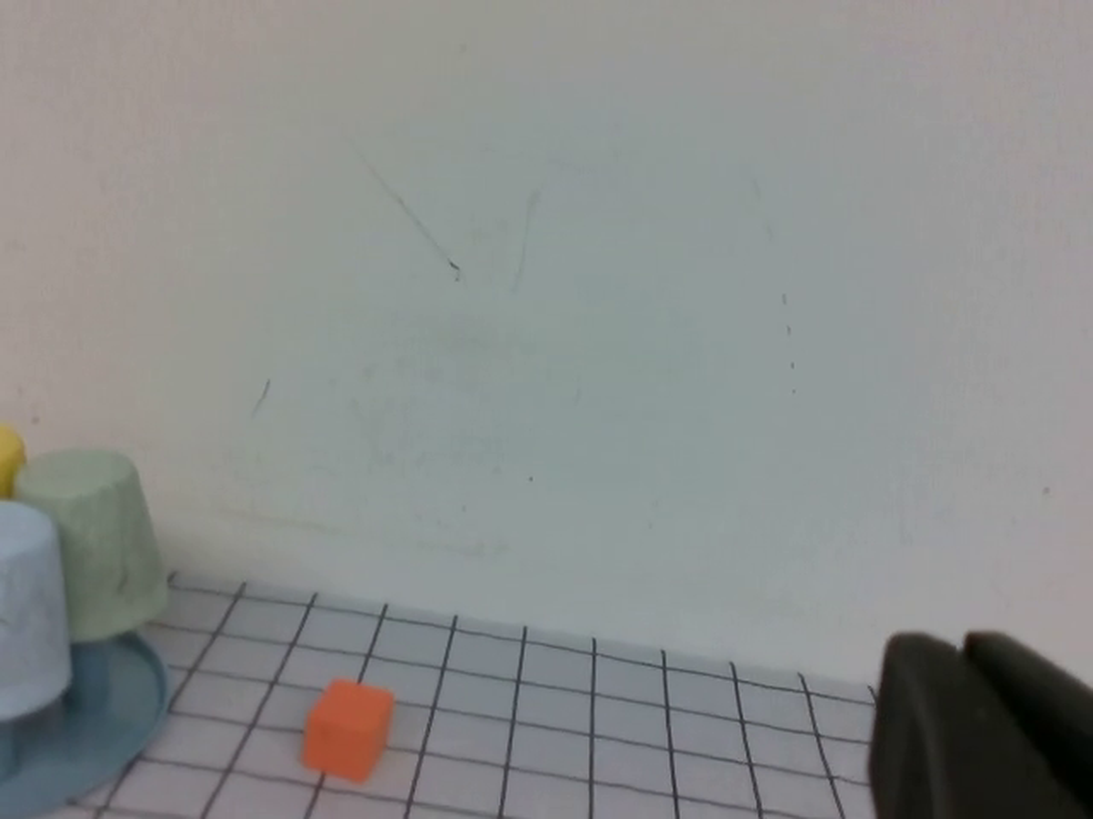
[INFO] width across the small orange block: 4 centimetres
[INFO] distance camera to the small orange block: 52 centimetres
